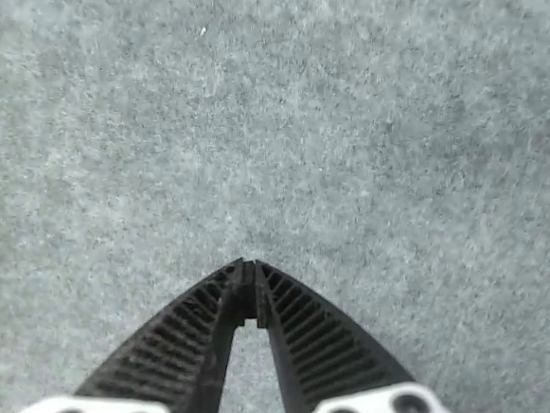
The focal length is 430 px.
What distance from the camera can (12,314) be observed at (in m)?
0.230

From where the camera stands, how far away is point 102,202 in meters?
0.209

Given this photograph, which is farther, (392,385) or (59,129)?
(59,129)

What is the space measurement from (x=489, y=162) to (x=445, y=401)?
0.409 ft

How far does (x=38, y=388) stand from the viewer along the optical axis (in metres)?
0.241

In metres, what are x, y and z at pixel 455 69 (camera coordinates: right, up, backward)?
(0.076, 0.057, -0.181)

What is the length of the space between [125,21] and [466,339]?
0.712ft

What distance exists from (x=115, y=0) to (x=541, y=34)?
177 mm

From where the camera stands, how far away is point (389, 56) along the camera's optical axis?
0.595 ft

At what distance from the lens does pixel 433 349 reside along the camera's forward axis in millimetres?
215

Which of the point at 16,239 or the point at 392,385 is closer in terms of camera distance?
the point at 392,385

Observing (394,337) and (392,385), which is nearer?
(392,385)

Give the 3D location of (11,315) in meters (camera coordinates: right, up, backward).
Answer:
(-0.140, -0.058, -0.231)

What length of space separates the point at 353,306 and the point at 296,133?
0.090 metres

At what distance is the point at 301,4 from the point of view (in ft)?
0.589

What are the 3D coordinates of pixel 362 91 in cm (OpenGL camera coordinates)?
(3.8, 5.0, -18.6)

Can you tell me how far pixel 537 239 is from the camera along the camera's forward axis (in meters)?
0.196

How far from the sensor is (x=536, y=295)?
0.203m

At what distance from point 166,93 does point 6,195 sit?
9.7cm

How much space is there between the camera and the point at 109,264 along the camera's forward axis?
218 mm

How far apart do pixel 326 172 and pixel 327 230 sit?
1.10 inches
